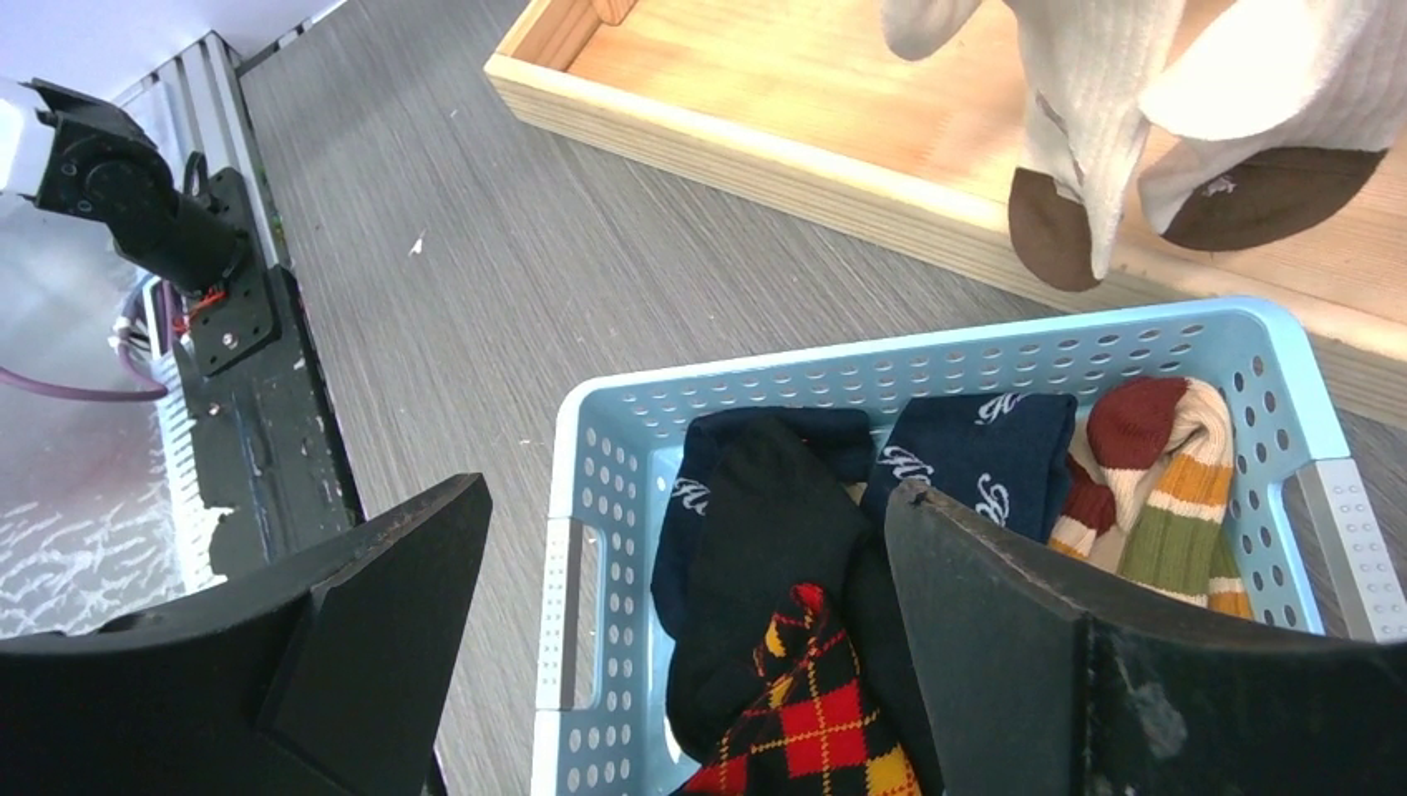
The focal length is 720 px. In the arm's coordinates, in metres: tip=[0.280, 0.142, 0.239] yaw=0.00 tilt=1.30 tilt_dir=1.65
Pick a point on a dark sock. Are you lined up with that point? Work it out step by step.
Dark sock: pixel (979, 446)
Spot straight below the gripper: (789, 606)
Gap right in the image ≈ 0.084 m
Gap up in the image ≈ 0.066 m
Image right, in the arm's axes = (cos(yaw), sin(yaw)) = (cos(0.00), sin(0.00)) = (1.000, 0.000)
Image up, in the arm's axes = (-sin(yaw), cos(yaw)) = (0.000, 1.000)
Move = gap right × image right + gap up × image up = 0.084 × (1.000, 0.000) + 0.066 × (0.000, 1.000) = (0.084, 0.066) m
Goal = tip + move = (0.280, 0.142) + (0.084, 0.066) = (0.364, 0.208) m
Distance to move = √(0.084² + 0.066²) = 0.107 m
Lined up (within 0.02 m)? 0.107 ≥ 0.02, so no
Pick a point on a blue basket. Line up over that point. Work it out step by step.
Blue basket: pixel (1223, 340)
Spot straight below the gripper: (789, 606)
Gap right in the image ≈ 0.177 m
Gap up in the image ≈ 0.092 m
Image right, in the arm's axes = (cos(yaw), sin(yaw)) = (cos(0.00), sin(0.00)) = (1.000, 0.000)
Image up, in the arm's axes = (-sin(yaw), cos(yaw)) = (0.000, 1.000)
Move = gap right × image right + gap up × image up = 0.177 × (1.000, 0.000) + 0.092 × (0.000, 1.000) = (0.177, 0.092) m
Goal = tip + move = (0.280, 0.142) + (0.177, 0.092) = (0.457, 0.234) m
Distance to move = √(0.177² + 0.092²) = 0.199 m
Already lined up (within 0.02 m)? 0.199 ≥ 0.02, so no
